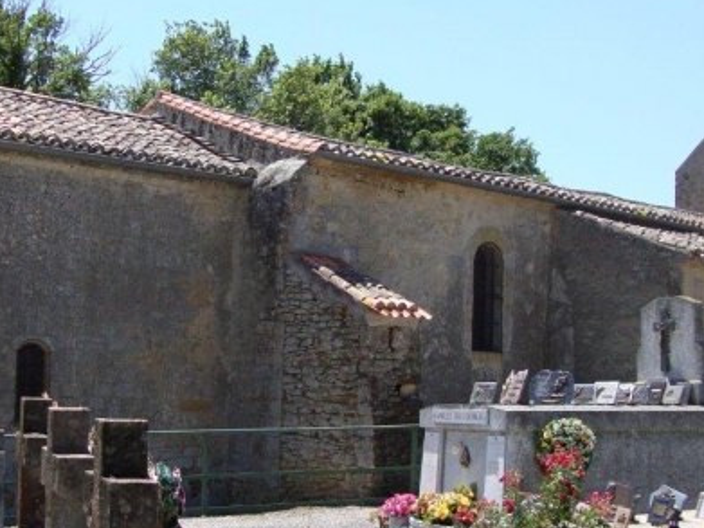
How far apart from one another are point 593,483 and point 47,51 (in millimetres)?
27509

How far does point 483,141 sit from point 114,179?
97.5 ft

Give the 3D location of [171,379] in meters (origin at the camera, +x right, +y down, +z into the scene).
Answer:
(-2.71, 1.73, 16.45)

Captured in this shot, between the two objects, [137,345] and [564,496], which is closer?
[564,496]

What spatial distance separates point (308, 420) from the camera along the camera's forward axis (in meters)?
16.2

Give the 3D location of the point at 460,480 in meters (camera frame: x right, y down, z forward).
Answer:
(1.07, 2.14, 10.86)

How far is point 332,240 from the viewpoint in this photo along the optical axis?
676 inches

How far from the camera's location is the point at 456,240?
62.0 ft

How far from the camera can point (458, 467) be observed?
1092cm

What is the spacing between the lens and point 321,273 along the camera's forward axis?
16.2 metres

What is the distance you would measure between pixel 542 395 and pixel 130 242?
21.9 feet

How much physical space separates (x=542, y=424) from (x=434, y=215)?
8.80 metres

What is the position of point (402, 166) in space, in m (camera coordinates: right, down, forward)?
(0.80, -1.55, 17.66)

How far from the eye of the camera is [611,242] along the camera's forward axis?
19.5m

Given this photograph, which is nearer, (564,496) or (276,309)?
(564,496)

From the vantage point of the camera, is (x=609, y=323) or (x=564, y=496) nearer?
(x=564, y=496)

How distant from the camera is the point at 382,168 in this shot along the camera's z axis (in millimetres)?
17498

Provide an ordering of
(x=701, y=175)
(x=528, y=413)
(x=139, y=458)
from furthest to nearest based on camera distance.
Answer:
(x=701, y=175)
(x=528, y=413)
(x=139, y=458)

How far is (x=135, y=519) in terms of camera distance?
13.8ft

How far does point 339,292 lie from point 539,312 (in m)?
5.55

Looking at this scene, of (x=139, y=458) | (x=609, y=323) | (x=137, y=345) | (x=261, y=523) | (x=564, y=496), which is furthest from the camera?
(x=609, y=323)

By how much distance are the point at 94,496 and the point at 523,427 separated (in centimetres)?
625

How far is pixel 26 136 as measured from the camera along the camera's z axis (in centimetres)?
1479
